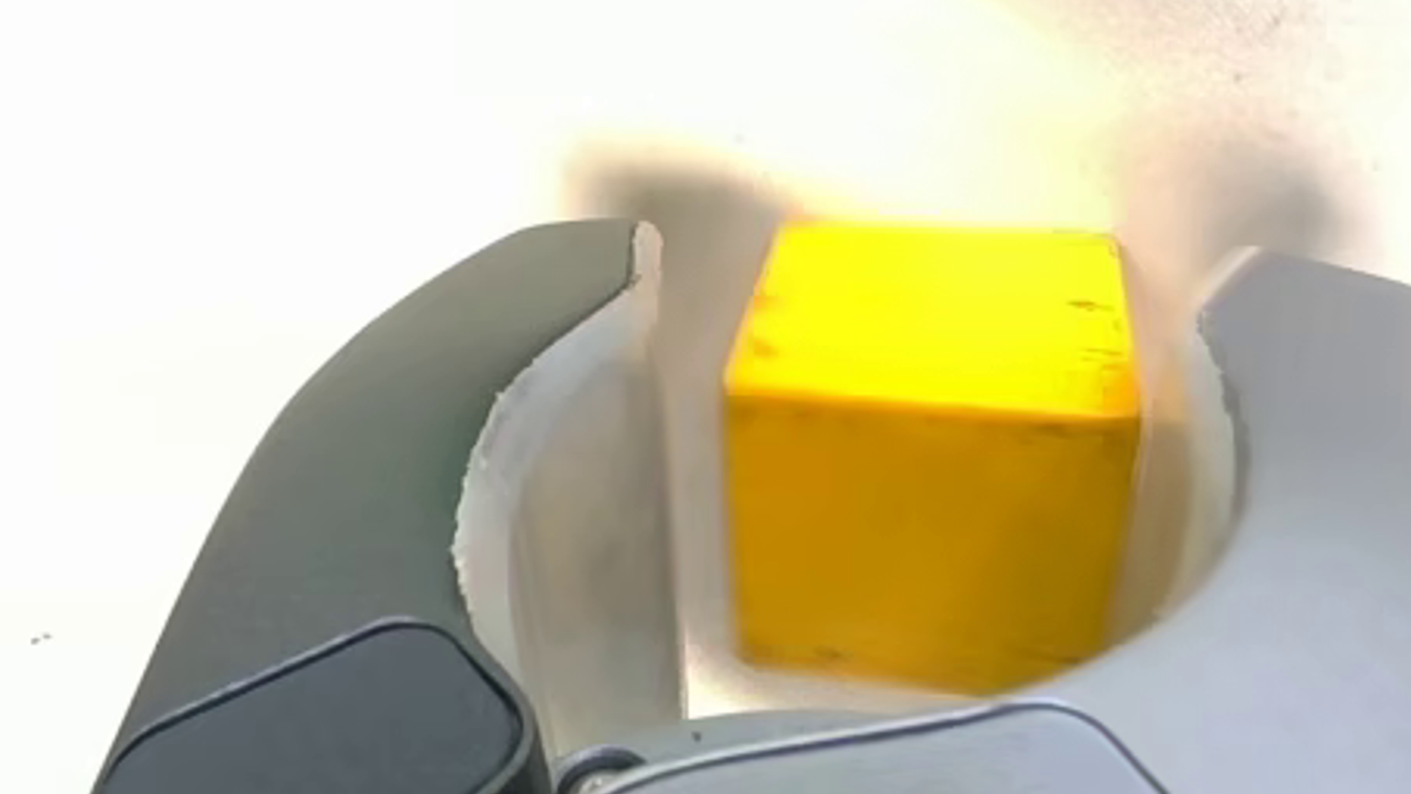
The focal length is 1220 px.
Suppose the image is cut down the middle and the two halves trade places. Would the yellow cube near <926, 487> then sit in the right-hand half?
no
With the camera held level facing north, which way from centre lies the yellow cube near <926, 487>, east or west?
east
